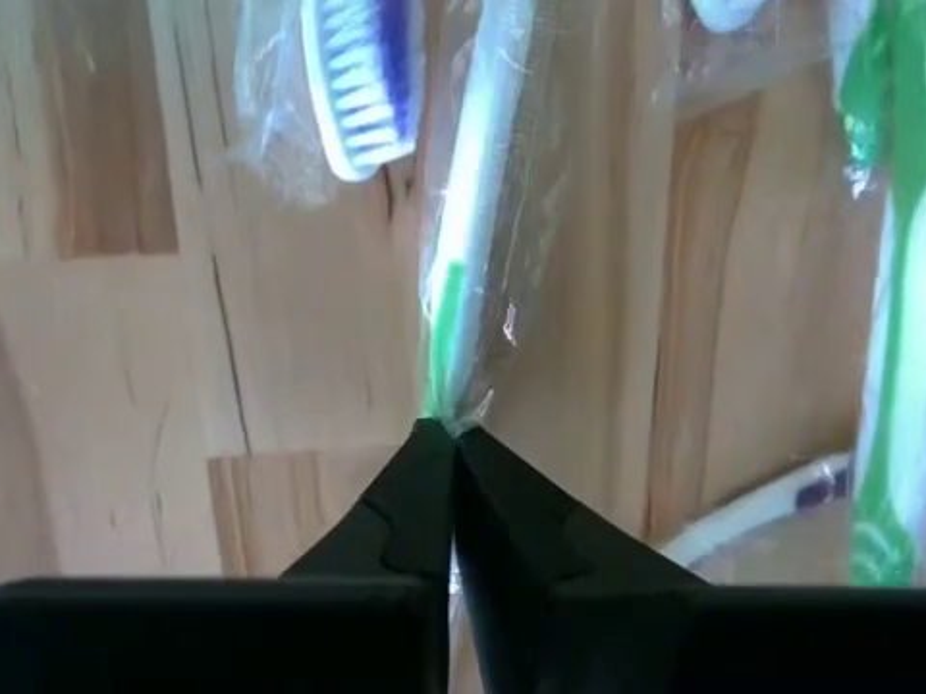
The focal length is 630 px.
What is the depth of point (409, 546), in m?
0.065
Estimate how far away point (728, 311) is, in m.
0.120
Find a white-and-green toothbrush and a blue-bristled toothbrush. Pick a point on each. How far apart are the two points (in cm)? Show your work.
White-and-green toothbrush: pixel (467, 213), depth ≈ 10.8 cm
Blue-bristled toothbrush: pixel (355, 87), depth ≈ 9.6 cm
Offset in the image plane ≈ 2.5 cm
Depth offset = 10.8 - 9.6 = 1.2 cm
Straight-line distance = √(offset in the image plane² + depth offset²) = √(2.5² + 1.2²) = 2.8 cm
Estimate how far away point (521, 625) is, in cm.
6.6
